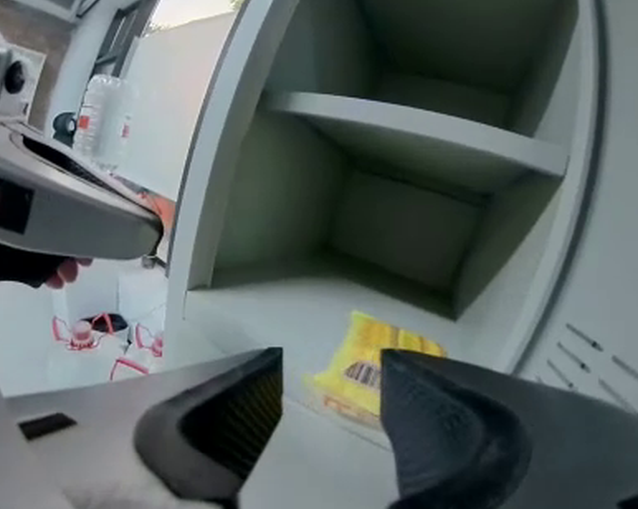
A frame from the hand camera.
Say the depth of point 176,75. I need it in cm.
From the lens, point 176,75 is about 127.2 centimetres away.

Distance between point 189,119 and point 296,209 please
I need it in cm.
Straight-line distance, point 189,119 to point 296,209: 130.3 centimetres.

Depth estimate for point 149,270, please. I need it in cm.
From the viewpoint of this photo, point 149,270 is 129.7 centimetres away.

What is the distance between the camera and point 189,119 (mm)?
Along the camera's viewing axis, point 189,119 is 1226 millimetres out.

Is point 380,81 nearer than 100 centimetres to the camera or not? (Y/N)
Y.

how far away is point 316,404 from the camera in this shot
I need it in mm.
Point 316,404 has a depth from the camera of 174 millimetres.

